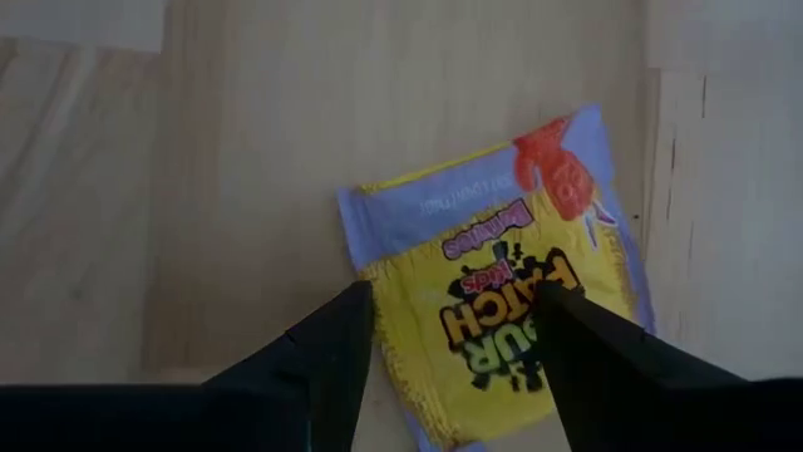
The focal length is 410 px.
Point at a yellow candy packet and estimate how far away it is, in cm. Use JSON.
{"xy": [503, 308], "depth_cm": 10.7}
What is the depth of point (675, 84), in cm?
12.6
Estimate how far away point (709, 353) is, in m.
0.126
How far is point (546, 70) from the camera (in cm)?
11.8
